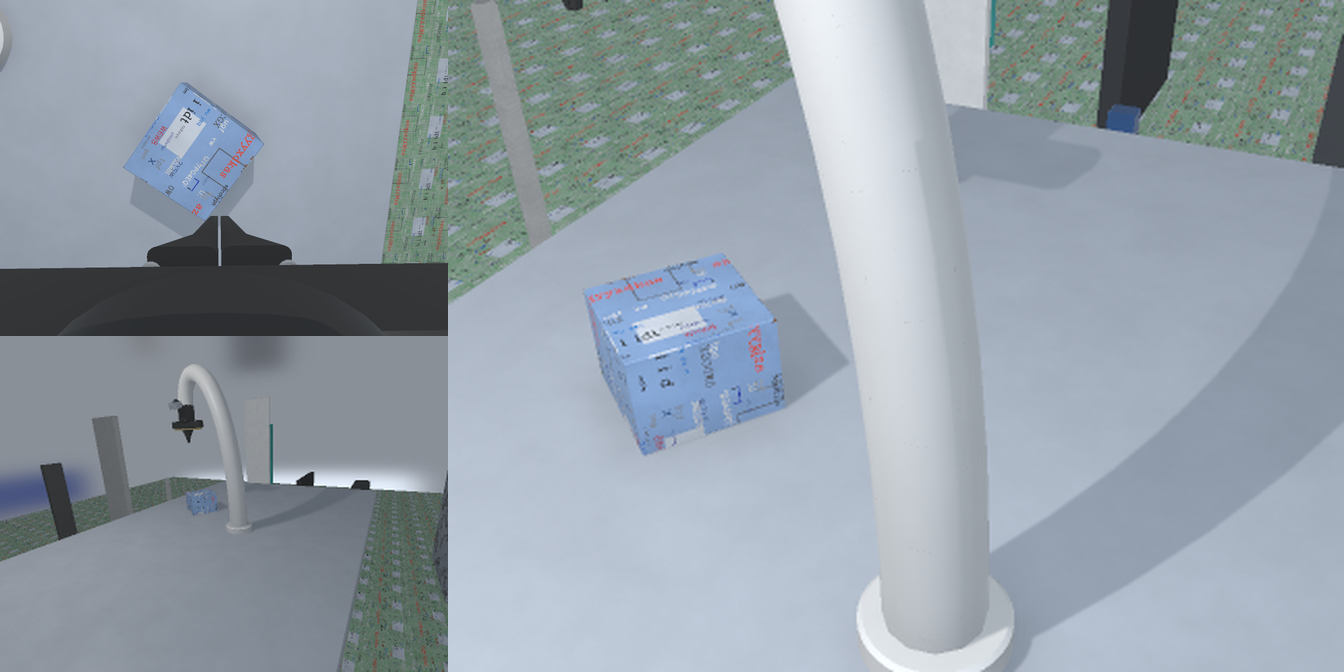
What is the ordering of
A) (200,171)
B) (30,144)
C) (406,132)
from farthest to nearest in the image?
(406,132) → (30,144) → (200,171)

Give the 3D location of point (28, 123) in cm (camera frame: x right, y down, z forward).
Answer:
(-24.8, -5.6, 41.6)

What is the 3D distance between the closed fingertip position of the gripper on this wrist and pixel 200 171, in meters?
0.218

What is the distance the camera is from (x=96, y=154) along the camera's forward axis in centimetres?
42.9

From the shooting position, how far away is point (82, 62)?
1.310 ft

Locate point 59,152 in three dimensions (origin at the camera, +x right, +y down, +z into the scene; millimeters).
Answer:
(-213, -20, 427)

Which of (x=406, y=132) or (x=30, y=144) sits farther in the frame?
(x=406, y=132)

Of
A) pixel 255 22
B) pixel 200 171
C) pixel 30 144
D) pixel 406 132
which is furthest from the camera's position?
pixel 406 132

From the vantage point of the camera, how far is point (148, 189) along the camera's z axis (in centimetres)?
44.3

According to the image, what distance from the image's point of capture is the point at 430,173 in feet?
4.485

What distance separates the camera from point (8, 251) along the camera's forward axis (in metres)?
0.460

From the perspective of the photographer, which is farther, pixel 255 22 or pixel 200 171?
pixel 255 22

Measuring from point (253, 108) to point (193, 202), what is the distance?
0.477 feet

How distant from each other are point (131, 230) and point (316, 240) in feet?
0.864

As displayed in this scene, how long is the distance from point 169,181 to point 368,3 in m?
0.317

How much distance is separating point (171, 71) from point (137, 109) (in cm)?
6.4

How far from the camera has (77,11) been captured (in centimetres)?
38.5

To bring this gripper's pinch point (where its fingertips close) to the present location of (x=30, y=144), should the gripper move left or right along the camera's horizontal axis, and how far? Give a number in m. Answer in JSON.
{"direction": "left", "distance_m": 0.248}

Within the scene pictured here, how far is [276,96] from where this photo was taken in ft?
1.368

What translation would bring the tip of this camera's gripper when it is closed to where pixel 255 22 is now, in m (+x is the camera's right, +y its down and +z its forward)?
(0.040, -0.197, 0.255)

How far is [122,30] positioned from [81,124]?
0.419 feet

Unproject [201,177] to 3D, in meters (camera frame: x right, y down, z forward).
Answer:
(-0.025, 0.010, 0.357)

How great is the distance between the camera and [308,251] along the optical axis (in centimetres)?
47.5

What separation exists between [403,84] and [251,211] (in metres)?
0.256

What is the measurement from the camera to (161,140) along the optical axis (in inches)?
13.57
